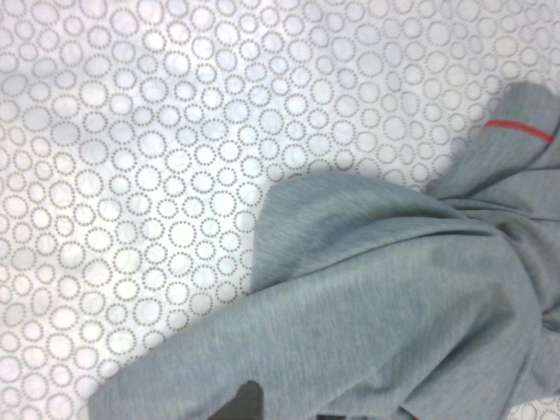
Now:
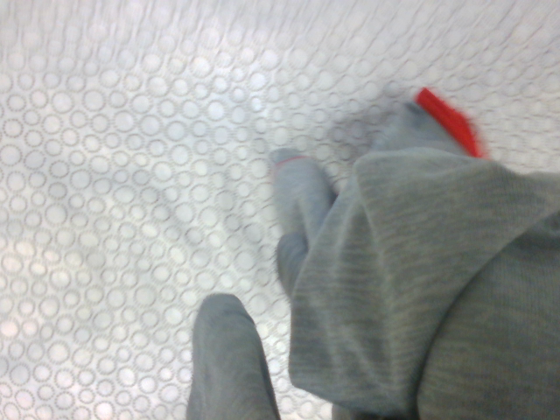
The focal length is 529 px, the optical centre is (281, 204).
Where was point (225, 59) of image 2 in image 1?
out of view
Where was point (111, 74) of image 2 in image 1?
out of view
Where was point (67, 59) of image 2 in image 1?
out of view
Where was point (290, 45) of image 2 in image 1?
out of view
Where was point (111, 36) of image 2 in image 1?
out of view
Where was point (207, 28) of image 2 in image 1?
out of view
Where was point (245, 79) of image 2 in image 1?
out of view
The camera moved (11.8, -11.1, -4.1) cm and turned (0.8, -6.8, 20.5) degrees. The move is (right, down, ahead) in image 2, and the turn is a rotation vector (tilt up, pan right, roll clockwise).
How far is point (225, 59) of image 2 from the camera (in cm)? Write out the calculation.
Same point in image 1: out of view, so can't triangulate
Depth ≈ 37.7 cm
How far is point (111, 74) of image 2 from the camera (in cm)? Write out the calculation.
Same point in image 1: out of view, so can't triangulate
Depth ≈ 37.6 cm
